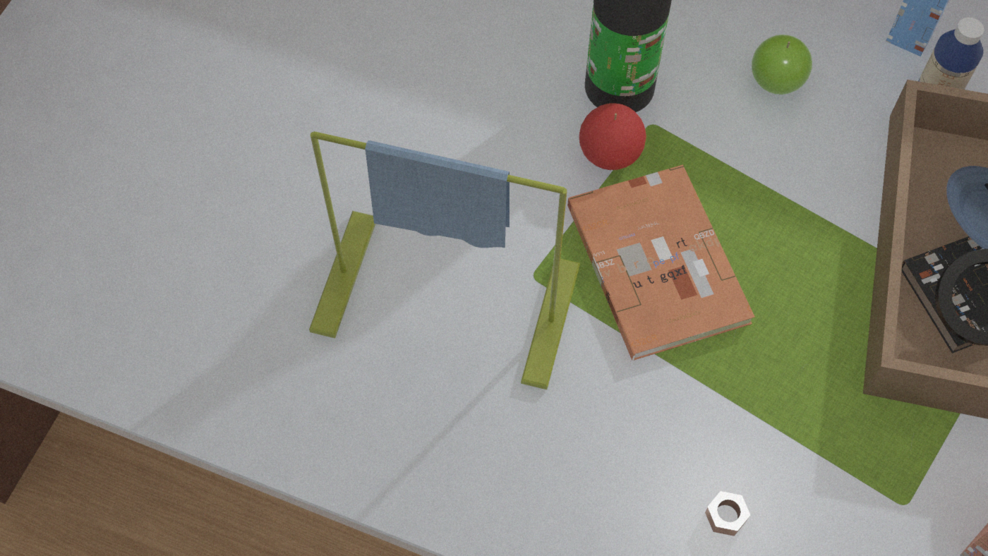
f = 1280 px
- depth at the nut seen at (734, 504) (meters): 1.34
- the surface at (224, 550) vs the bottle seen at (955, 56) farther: surface at (224, 550)
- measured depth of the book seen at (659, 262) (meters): 1.47
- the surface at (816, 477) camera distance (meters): 1.37
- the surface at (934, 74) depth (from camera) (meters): 1.54
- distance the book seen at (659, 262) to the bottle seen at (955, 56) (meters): 0.43
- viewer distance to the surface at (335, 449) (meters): 1.38
